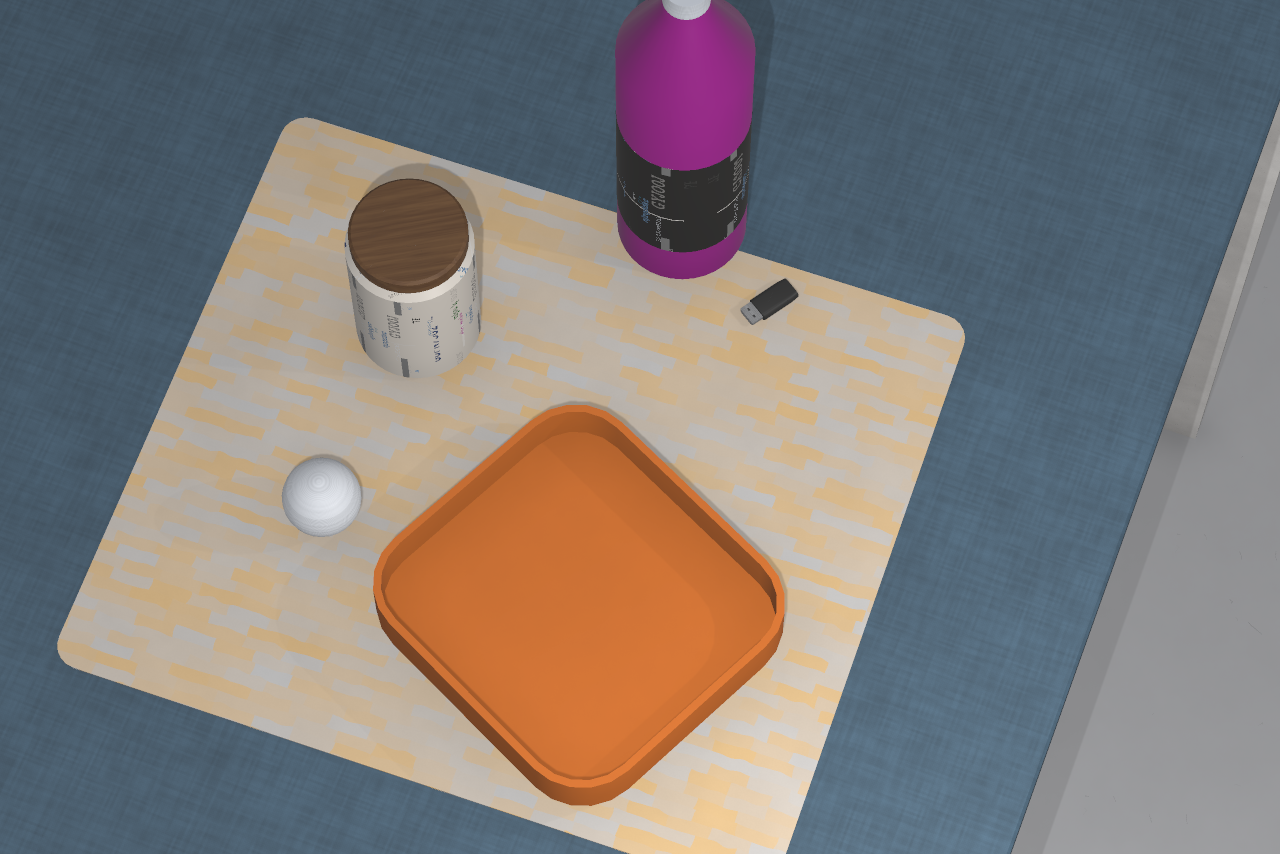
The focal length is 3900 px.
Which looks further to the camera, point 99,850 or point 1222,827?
point 1222,827

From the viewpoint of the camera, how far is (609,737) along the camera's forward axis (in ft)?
8.203

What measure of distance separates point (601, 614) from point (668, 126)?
32.5 centimetres

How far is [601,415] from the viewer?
8.395ft

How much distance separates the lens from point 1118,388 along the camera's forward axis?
2607 mm

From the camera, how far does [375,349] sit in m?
2.584

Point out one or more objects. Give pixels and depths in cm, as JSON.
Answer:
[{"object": "ball", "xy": [321, 497], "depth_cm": 251.9}, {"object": "plug", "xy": [769, 301], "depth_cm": 262.4}]

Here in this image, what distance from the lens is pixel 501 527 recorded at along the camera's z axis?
8.401 feet

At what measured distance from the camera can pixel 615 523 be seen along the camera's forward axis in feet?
8.405

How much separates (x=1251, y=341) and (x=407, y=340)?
1273mm

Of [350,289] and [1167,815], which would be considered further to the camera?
[1167,815]

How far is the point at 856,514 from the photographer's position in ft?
8.424

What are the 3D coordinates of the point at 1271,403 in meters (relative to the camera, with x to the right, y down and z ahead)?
(0.579, -0.022, 3.577)

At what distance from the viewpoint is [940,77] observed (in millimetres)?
2705

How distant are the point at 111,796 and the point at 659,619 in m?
0.369

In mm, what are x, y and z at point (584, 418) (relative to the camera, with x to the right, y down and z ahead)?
(-37, -6, 2569)

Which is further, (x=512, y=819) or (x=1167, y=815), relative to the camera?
(x=1167, y=815)

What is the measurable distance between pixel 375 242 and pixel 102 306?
24.0 cm
